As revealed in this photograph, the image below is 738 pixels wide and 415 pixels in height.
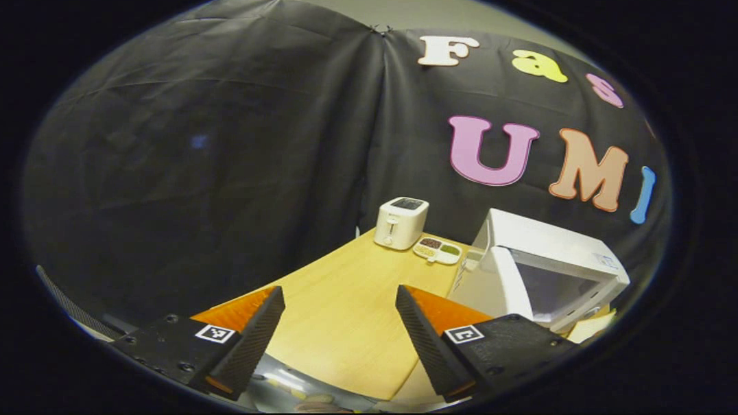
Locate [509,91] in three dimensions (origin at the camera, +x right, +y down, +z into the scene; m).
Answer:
(0.498, -0.439, 0.528)

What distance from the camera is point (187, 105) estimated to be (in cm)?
35.2

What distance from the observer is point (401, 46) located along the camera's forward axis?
2.337ft

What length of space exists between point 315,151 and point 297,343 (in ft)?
2.112

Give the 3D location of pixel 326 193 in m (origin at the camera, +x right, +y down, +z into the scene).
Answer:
(-0.163, -0.063, 0.825)

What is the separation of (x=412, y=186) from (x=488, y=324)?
78.2 centimetres

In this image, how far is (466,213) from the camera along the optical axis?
2.456 feet

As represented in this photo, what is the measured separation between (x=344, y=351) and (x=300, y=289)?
21.1cm

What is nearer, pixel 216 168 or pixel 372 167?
pixel 216 168

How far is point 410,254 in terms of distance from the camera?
2.310 feet

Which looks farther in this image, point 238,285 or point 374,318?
point 238,285

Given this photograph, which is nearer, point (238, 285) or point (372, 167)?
point (238, 285)

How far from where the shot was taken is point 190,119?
0.375 metres

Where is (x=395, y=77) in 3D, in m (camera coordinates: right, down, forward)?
(0.128, -0.614, 0.762)

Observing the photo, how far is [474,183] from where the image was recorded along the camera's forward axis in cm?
70.6

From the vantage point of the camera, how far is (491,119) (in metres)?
0.602

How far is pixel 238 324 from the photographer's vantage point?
80 mm

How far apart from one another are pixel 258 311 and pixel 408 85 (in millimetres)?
930

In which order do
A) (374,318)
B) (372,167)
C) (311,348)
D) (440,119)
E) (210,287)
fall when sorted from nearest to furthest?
(311,348)
(374,318)
(210,287)
(440,119)
(372,167)

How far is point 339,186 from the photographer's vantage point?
0.837 metres

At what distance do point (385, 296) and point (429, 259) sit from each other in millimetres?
241

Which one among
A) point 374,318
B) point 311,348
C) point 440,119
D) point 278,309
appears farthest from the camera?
point 440,119

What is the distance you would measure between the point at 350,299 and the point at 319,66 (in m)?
0.824
